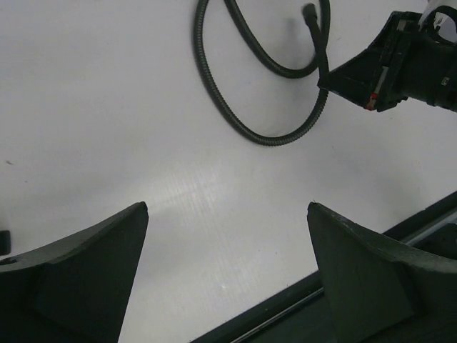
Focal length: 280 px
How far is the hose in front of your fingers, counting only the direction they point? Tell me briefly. 13.3 in more.
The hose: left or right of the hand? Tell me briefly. right
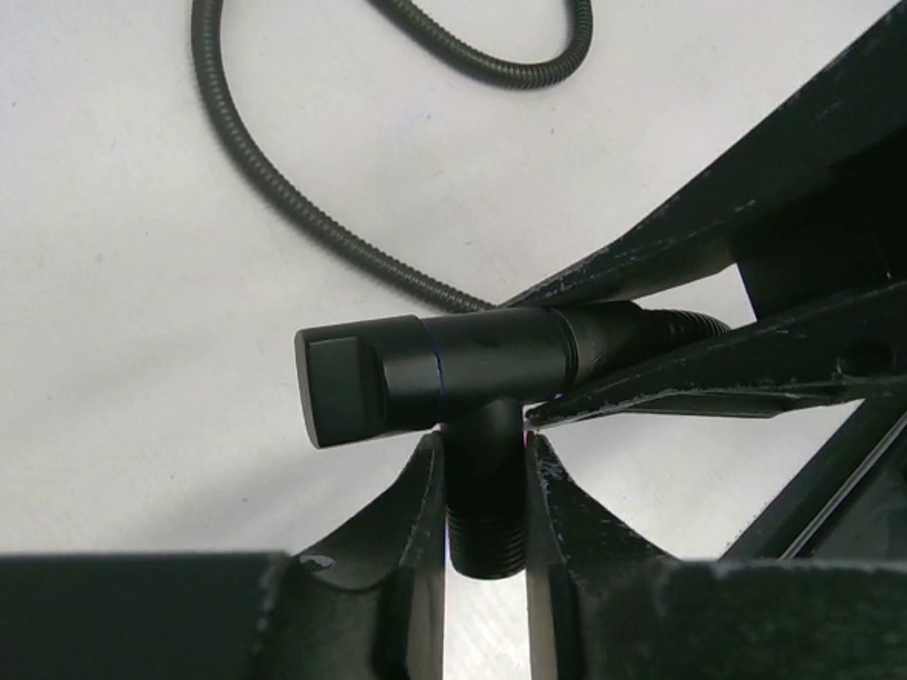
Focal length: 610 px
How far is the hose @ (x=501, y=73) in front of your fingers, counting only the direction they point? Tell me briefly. 10.9 in more.
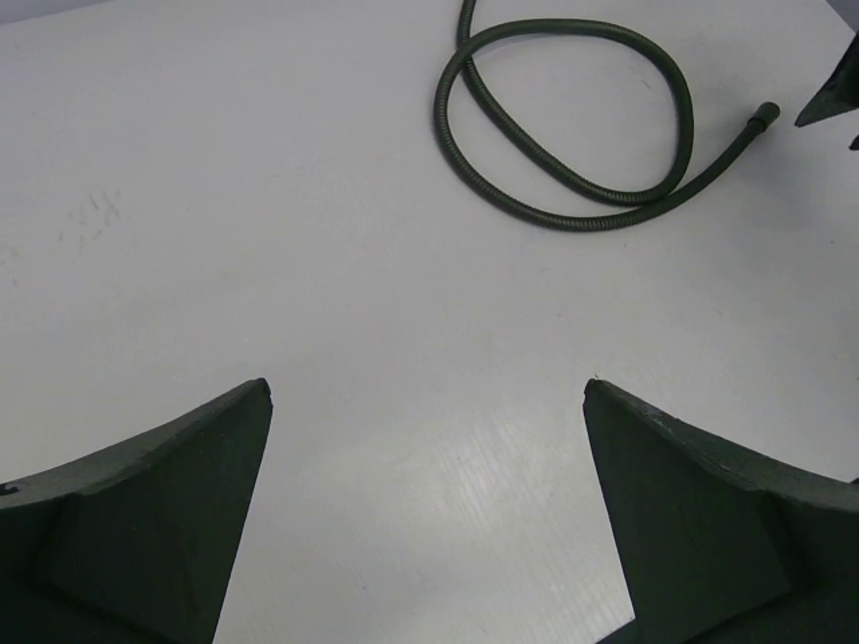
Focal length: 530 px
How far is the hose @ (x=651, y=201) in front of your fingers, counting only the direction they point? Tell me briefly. 12.7 in more.
